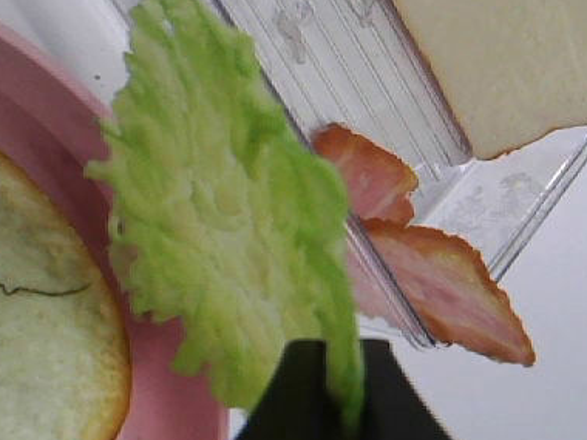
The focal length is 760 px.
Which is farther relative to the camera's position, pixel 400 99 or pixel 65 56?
pixel 400 99

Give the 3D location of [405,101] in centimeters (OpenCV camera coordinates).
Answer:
(4.3, -4.6, 29.2)

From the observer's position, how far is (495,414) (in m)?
0.315

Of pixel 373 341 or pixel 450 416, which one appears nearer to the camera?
pixel 373 341

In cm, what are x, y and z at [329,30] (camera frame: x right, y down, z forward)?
(1.3, -6.8, 27.1)

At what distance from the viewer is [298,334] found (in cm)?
12.0

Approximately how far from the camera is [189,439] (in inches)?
8.09

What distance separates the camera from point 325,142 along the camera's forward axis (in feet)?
0.857

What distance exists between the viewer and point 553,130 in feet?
0.923

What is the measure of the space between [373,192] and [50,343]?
0.121 meters

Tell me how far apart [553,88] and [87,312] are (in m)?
0.179

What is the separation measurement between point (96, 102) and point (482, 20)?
0.149 m

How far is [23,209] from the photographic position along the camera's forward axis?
0.602 ft

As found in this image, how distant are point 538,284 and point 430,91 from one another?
105mm

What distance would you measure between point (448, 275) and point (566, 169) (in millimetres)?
89

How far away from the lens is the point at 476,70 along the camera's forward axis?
0.285m

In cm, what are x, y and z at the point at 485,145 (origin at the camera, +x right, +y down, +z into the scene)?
(7.8, -3.0, 30.5)

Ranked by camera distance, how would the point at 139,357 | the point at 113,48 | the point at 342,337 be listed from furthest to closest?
1. the point at 113,48
2. the point at 139,357
3. the point at 342,337

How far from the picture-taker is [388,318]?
23.2 cm

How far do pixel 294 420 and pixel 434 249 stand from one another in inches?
5.26

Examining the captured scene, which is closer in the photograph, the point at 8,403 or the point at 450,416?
the point at 8,403

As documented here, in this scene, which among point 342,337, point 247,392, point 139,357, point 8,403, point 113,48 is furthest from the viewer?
point 113,48

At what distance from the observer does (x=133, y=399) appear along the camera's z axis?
8.11 inches
